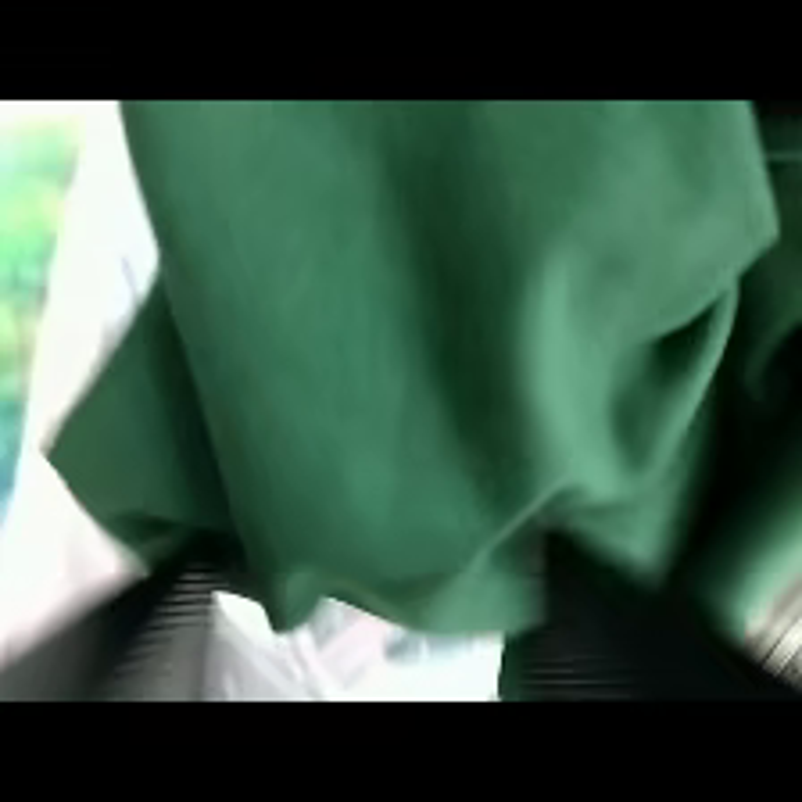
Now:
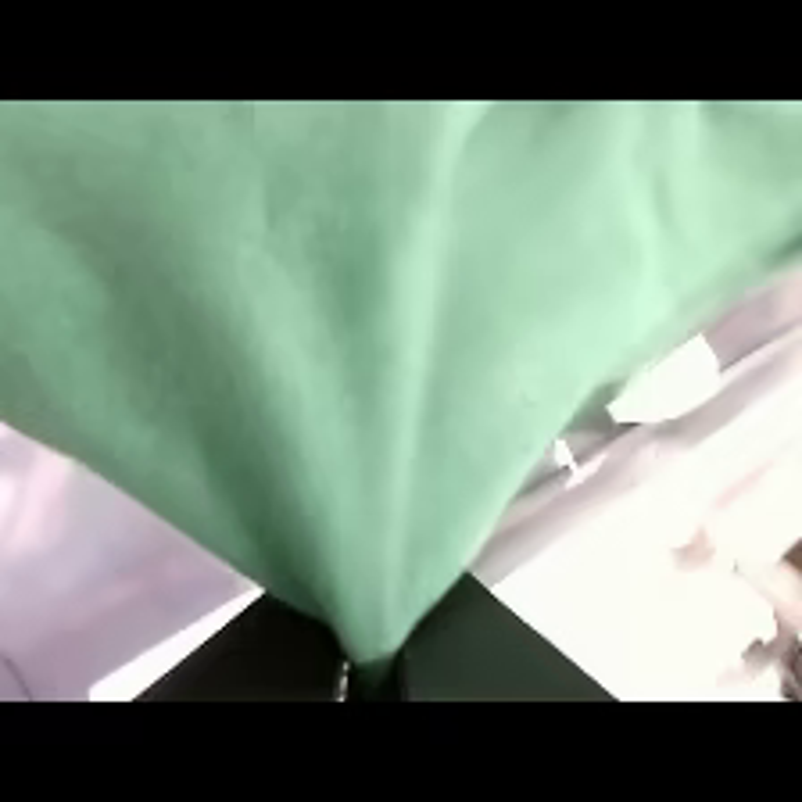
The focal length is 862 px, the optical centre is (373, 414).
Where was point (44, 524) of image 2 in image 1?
out of view
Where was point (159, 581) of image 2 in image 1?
out of view
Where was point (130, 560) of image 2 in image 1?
out of view
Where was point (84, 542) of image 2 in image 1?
out of view
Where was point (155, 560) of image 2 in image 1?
out of view
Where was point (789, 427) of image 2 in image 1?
out of view
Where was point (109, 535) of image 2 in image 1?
out of view
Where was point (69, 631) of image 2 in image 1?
out of view
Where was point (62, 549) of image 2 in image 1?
out of view
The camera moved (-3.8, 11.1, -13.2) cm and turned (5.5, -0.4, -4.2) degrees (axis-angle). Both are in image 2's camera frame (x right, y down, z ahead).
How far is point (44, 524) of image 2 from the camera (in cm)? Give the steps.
Match in image 1: out of view, so can't triangulate
Depth by eye: about 30.5 cm
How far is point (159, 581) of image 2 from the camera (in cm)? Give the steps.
Match in image 1: out of view, so can't triangulate
Depth by eye: about 34.1 cm
